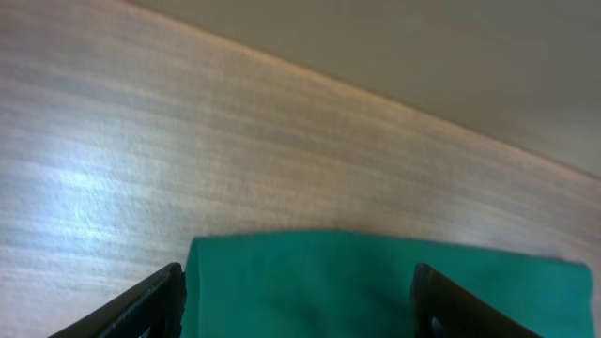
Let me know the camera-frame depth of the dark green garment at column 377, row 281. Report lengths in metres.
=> Somewhere near 0.316m.
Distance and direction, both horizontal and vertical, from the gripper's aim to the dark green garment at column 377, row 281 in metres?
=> Correction is 0.079m right and 0.171m down.
